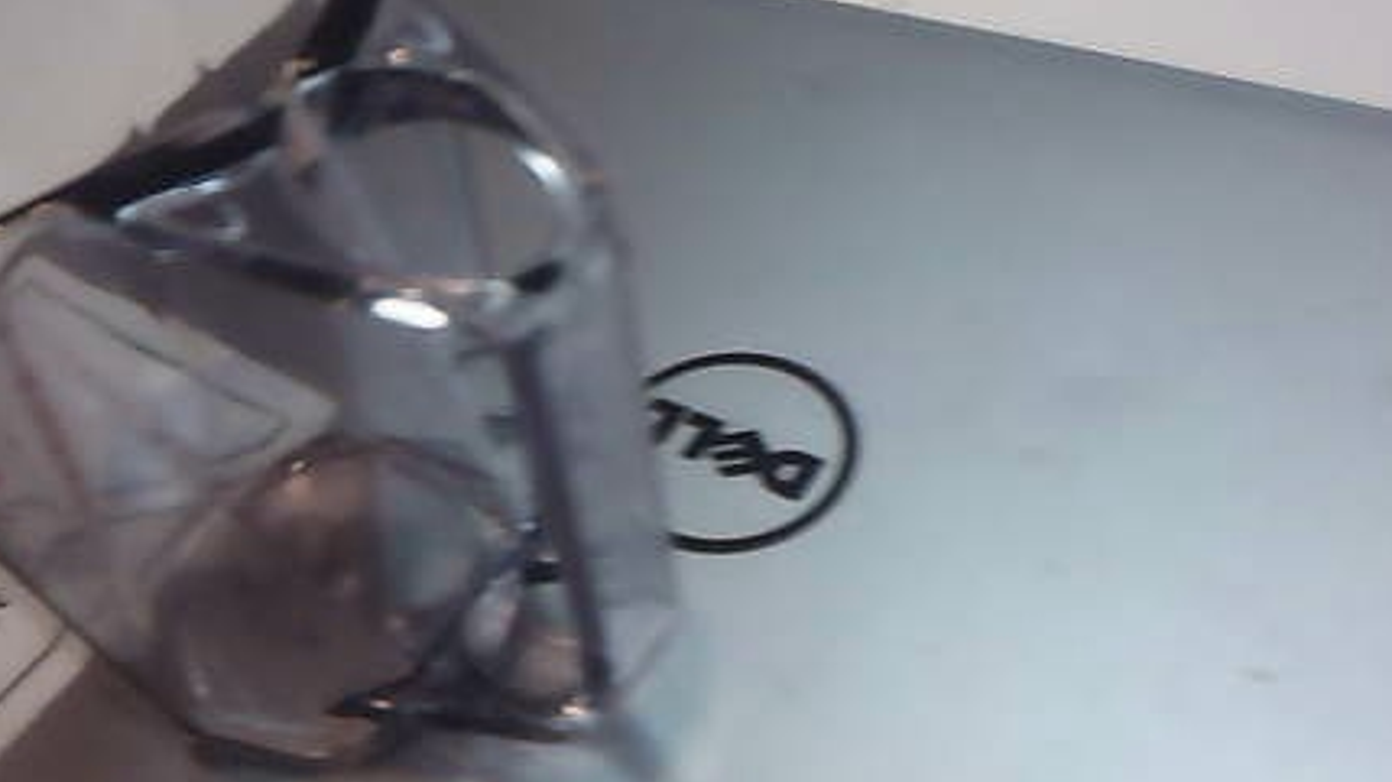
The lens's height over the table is 0.191 m.
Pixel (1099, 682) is 0.021 m above the table.
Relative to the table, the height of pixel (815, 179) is 0.021 m.
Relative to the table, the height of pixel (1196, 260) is 0.021 m.
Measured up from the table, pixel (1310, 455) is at 0.021 m.
